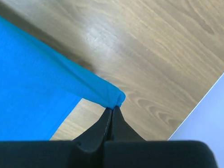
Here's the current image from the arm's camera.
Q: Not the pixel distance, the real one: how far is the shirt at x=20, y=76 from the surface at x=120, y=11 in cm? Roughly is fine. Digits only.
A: 16
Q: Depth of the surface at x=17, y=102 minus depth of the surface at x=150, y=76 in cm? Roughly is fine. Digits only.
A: -5
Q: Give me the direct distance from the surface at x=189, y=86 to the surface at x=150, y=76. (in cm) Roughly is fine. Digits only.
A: 8
